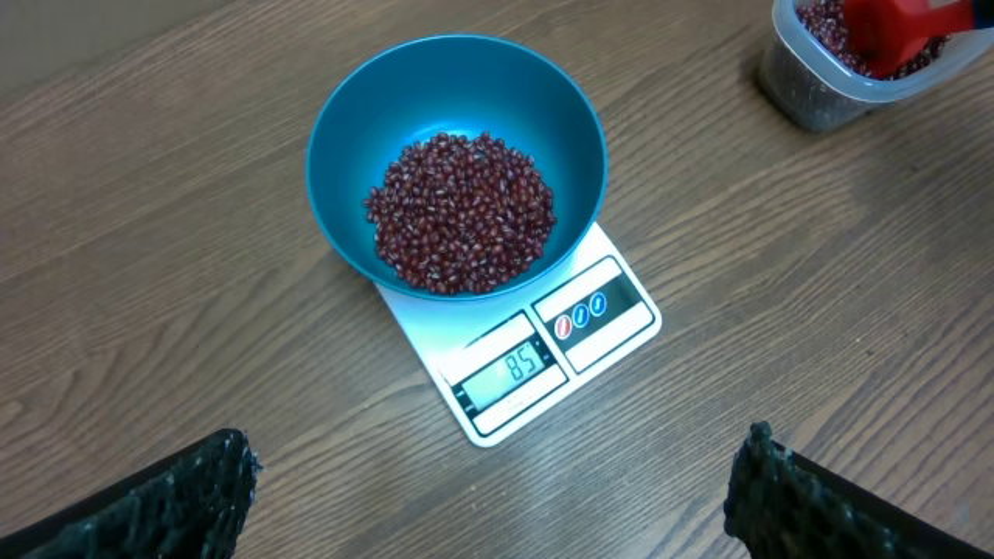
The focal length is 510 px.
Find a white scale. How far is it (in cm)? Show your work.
Location: (513, 348)
Edges: (428, 372), (617, 252)
Apparent span = sqrt((617 - 428)**2 + (372 - 252)**2) = 224 px
Actual span ~ 15.1 cm
Distance from the camera = focal length * actual span / apparent span = 510 * 15.1 / 224 = 34.4 cm
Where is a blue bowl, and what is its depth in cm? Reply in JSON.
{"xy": [457, 84], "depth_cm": 33.4}
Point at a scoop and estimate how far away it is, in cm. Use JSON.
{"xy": [892, 25], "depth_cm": 35.2}
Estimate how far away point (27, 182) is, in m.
0.388
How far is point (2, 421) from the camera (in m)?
0.331
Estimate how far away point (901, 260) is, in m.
0.374
